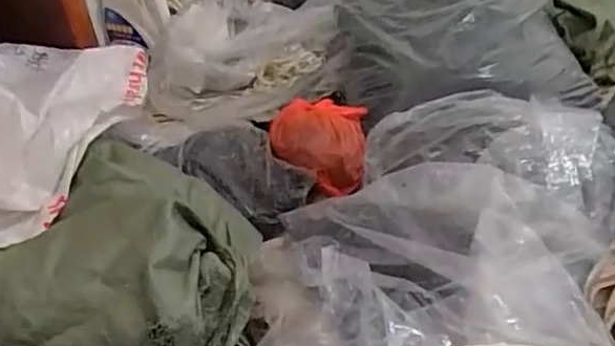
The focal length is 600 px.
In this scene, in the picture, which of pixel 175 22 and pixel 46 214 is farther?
pixel 175 22

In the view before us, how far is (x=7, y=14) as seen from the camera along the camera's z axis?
129.8 cm

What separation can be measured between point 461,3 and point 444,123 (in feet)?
1.023

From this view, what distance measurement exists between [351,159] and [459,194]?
216 mm

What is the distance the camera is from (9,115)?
3.135ft

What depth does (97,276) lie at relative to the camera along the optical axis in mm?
763

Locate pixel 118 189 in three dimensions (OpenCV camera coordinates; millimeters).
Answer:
(-293, 26, 912)

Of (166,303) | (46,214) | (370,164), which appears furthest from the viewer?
(370,164)

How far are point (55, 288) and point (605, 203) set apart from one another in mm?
802

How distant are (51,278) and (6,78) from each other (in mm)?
505

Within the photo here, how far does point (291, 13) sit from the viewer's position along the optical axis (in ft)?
4.684

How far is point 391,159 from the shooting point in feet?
3.200

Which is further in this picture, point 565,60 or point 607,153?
point 565,60

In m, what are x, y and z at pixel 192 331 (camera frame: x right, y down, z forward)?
(-0.143, 0.197, 0.727)

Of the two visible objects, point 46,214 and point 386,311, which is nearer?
point 386,311

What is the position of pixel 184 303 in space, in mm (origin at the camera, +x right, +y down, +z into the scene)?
(-154, 163, 733)

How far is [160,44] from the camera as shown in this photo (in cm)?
136.5

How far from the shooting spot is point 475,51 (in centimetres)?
114.9

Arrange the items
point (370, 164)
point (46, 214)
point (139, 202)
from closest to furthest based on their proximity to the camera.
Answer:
point (139, 202) → point (46, 214) → point (370, 164)

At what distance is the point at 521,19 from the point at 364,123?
36.3 cm

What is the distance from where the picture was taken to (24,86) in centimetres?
105.0

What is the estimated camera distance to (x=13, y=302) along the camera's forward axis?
76.7 cm

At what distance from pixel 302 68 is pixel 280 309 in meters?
0.637
